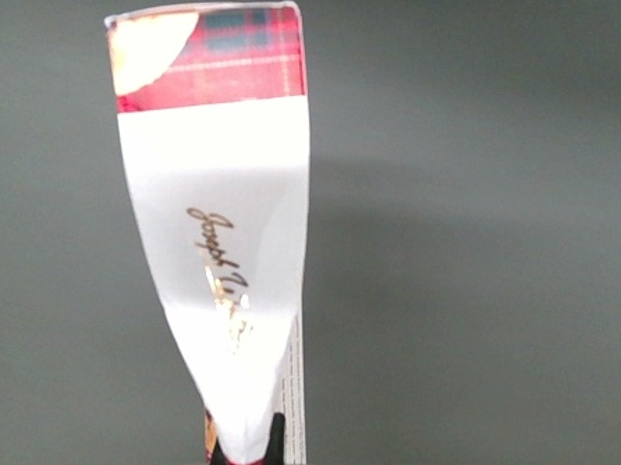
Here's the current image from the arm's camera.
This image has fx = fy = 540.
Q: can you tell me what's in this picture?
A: a white and red tartan package with gold handwriting-style lettering is seen close up against a plain grey background.
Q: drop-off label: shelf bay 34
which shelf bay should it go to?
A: bay 34
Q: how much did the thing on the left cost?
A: can't tell from the photo
Q: Which one's nearer, the surface at x=302, y=114 or the surface at x=29, y=339?
A: That's the surface at x=302, y=114.
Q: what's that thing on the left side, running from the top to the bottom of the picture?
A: a red and white package
